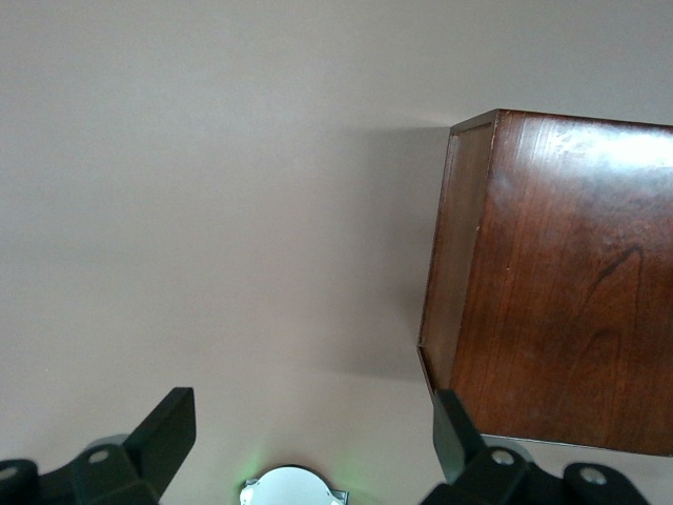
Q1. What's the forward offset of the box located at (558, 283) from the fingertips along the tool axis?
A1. 0.247 meters

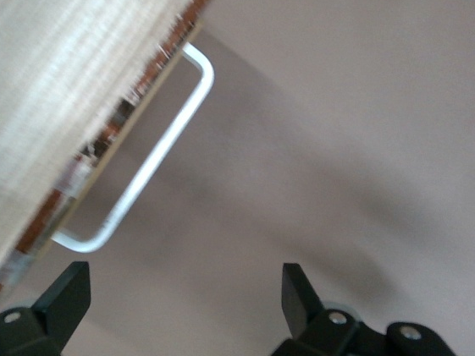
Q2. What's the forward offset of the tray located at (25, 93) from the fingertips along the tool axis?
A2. 0.115 meters

